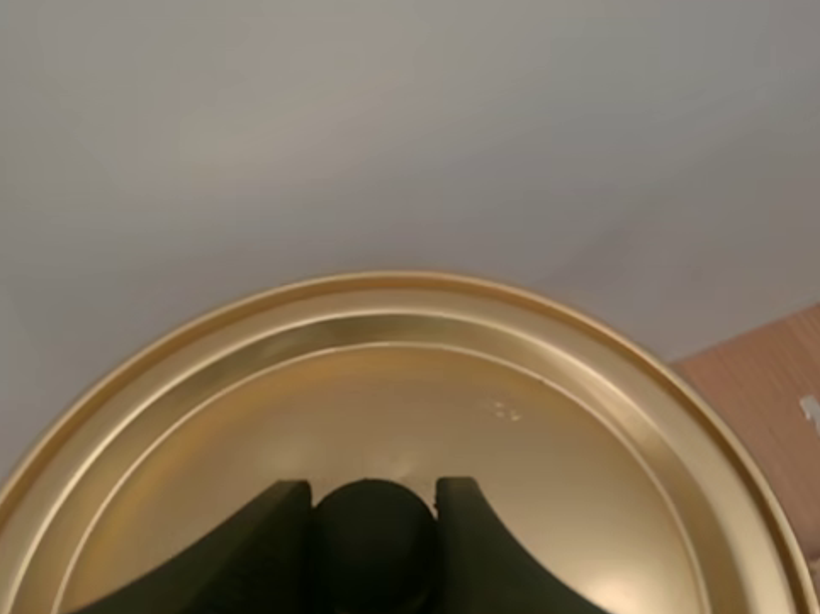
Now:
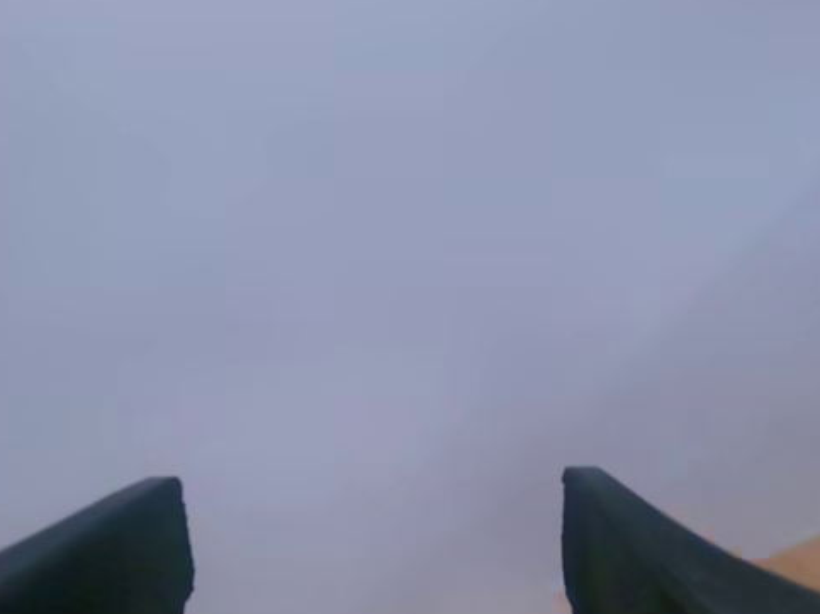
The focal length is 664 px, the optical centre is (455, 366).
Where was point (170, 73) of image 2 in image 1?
out of view
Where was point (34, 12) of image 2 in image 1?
out of view
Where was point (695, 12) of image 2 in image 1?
out of view
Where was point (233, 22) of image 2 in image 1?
out of view
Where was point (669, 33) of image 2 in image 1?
out of view
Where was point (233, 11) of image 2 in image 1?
out of view
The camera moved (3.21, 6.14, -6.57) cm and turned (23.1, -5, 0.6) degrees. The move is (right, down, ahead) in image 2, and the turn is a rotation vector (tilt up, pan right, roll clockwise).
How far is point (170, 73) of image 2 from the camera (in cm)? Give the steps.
In image 1: out of view, so can't triangulate
Depth ~ 19.9 cm
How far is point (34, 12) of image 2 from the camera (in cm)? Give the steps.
In image 1: out of view, so can't triangulate
Depth ~ 18.0 cm
